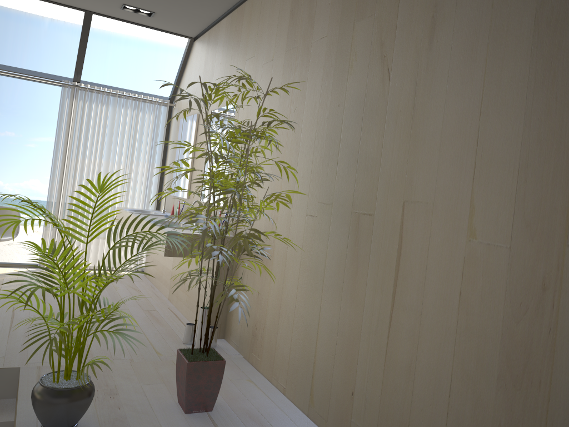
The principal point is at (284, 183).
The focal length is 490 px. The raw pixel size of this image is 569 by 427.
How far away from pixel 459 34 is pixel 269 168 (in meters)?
1.70

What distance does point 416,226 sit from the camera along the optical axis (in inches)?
79.4

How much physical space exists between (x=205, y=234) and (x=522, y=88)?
4.45 ft

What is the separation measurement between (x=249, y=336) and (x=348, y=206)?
1374 mm

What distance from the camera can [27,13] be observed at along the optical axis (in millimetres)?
14361

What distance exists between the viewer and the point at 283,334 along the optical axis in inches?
114

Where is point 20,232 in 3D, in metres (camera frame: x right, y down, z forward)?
(-7.77, 1.42, 14.47)

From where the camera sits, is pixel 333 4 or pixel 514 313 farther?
pixel 333 4

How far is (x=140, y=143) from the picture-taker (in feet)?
19.0

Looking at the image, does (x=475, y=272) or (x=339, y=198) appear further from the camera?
(x=339, y=198)

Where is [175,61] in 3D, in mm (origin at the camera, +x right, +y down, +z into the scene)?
(-3495, -3902, 15745)

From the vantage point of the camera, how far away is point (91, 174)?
18.4ft

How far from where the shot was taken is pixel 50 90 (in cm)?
1468

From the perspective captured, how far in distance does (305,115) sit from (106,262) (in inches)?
146

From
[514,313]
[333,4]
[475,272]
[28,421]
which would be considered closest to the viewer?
[514,313]

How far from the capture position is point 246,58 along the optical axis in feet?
13.1

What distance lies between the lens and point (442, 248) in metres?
1.88

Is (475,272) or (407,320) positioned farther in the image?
(407,320)

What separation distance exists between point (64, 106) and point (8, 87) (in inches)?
417

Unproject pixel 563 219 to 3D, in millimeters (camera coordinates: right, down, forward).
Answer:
(830, 107, 1466)

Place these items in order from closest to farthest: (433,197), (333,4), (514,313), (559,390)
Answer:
(559,390) < (514,313) < (433,197) < (333,4)

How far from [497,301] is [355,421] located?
97cm

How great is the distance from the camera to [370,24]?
2.48 meters
